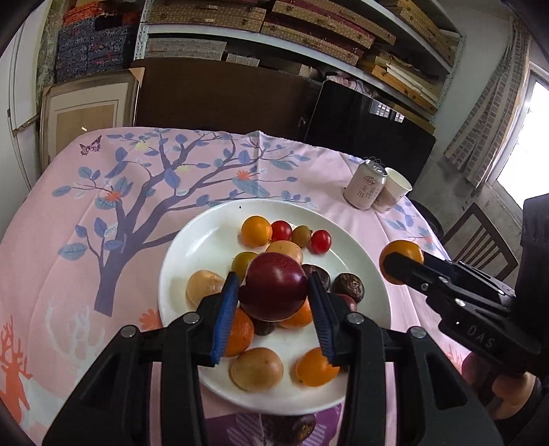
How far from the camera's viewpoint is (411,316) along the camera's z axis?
0.845ft

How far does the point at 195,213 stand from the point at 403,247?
0.253m

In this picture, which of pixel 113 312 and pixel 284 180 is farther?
pixel 284 180

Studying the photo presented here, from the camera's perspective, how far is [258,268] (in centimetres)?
11.5

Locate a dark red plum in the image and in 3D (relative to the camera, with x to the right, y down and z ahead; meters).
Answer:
(274, 287), at (0.000, 0.033, 0.109)

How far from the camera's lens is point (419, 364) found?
0.156ft

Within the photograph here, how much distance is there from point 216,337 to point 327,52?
3.963 feet

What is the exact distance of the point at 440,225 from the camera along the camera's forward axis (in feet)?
4.011

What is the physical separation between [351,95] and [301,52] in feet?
1.107

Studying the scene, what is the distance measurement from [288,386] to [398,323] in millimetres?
189

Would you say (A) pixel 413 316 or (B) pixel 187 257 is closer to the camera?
(B) pixel 187 257

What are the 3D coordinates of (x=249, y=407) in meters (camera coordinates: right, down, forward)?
(-0.018, 0.136, 0.114)

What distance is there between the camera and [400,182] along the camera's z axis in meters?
0.405

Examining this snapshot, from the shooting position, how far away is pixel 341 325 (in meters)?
0.076

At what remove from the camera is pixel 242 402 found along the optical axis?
0.379 ft

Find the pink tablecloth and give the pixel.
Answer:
[66, 239]

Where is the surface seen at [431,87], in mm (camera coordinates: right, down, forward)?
(1103, -954, 966)

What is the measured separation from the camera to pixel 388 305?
8.69 inches

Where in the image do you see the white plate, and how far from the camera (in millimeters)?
(178, 260), 195 millimeters

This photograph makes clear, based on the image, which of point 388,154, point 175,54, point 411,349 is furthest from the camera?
point 388,154
